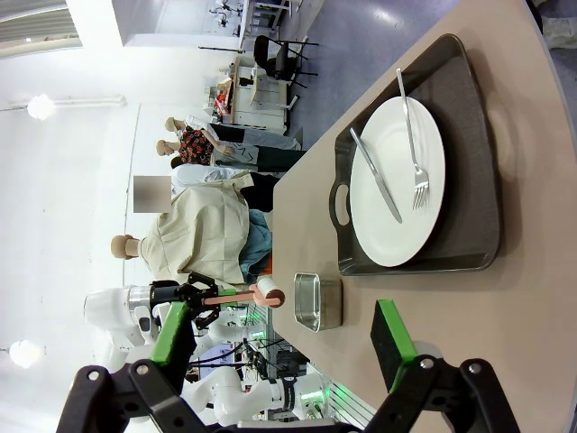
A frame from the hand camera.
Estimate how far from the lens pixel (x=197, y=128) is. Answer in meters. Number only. 3.144
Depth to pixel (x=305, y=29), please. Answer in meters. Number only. 3.635
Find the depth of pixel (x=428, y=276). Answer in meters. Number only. 0.420
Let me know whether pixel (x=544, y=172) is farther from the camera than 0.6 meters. no
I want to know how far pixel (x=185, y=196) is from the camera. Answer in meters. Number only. 1.785
